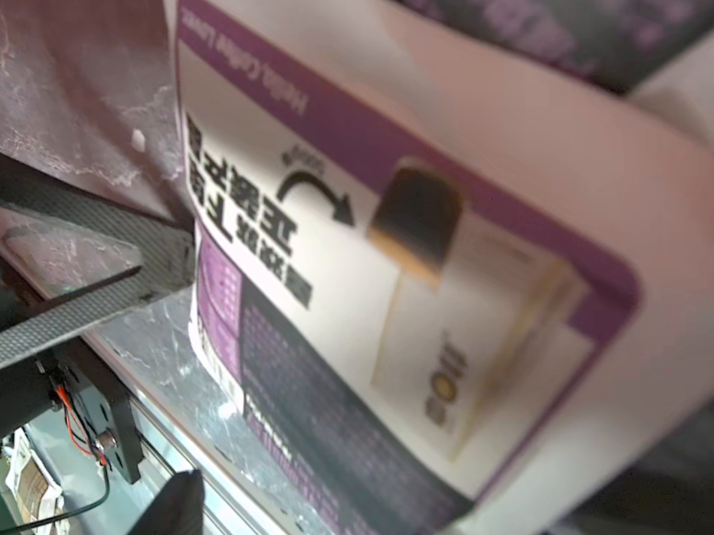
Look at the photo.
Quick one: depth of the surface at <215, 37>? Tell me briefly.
The range from the camera to the surface at <215, 37> is 6.8 cm.
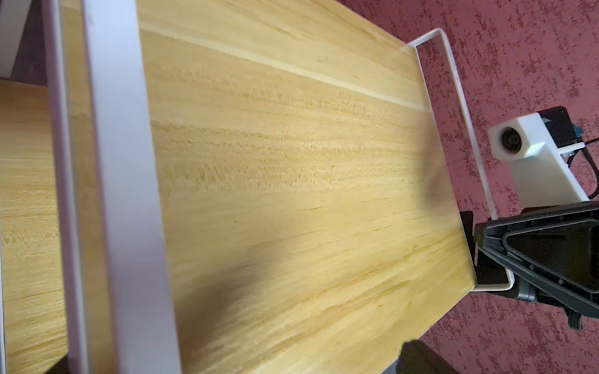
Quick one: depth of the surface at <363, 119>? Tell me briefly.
The range from the camera to the surface at <363, 119> is 19.8 cm.
